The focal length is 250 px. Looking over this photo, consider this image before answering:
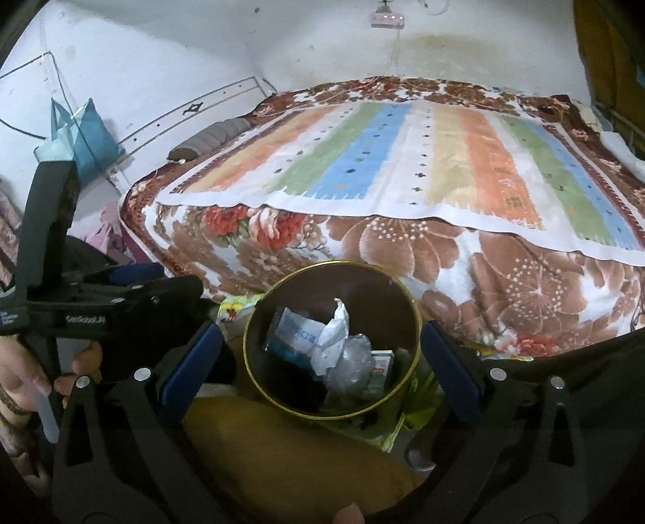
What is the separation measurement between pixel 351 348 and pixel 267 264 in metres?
0.23

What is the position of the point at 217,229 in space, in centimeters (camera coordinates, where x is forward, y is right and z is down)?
(50.7, -22.4, -5.4)

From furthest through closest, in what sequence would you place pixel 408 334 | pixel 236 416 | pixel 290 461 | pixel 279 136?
pixel 279 136 → pixel 408 334 → pixel 236 416 → pixel 290 461

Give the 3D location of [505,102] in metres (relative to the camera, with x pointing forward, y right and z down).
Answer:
(0.743, 0.867, -0.713)

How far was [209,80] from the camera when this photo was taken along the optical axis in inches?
43.20

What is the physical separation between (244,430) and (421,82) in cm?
150.8

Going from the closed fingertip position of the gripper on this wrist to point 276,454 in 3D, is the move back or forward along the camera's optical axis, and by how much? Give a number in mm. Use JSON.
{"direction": "forward", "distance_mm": 87}

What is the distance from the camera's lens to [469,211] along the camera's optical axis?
1.070 feet

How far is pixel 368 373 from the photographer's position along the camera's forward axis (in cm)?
40.0

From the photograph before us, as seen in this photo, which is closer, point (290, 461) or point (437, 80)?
point (290, 461)

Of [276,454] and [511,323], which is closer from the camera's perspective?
[276,454]

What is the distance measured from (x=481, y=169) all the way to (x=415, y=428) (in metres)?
0.69

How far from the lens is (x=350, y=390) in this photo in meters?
0.39

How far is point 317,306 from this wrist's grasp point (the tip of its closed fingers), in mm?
336

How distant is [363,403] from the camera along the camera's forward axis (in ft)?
1.25

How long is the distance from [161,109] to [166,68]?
0.28 metres

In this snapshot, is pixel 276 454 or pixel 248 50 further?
pixel 248 50

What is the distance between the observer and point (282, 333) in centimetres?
40.1

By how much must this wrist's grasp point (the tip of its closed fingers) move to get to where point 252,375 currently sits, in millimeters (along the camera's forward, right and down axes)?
(154, -88, 118)

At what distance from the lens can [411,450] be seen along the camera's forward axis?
380mm

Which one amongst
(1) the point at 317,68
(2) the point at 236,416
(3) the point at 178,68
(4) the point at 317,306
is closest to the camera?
(2) the point at 236,416

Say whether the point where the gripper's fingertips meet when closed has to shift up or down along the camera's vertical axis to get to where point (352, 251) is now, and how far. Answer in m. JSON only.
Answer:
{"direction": "up", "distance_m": 0.042}

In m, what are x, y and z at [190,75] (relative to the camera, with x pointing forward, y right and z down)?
(0.998, -0.742, -1.026)

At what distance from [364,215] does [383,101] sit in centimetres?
91.4

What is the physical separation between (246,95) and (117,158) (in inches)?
36.65

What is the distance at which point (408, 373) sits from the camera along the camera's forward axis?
0.25 metres

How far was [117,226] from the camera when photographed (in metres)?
0.74
